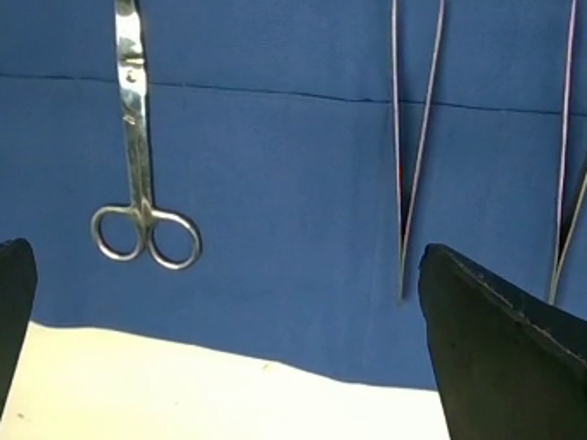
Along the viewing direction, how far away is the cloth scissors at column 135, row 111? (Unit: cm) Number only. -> 27
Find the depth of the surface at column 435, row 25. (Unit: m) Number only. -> 0.23
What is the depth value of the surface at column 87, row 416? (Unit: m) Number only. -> 0.37
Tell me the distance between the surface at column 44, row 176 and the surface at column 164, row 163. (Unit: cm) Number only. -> 6
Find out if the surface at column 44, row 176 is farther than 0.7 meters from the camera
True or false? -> False.
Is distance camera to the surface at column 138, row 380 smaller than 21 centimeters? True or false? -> False.
